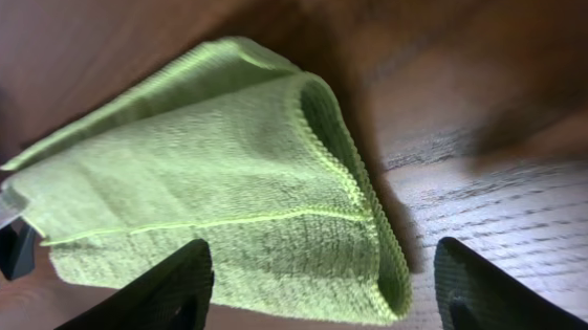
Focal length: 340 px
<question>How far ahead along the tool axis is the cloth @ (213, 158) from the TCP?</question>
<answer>43 mm.</answer>
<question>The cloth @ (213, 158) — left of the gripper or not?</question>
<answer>Yes.</answer>
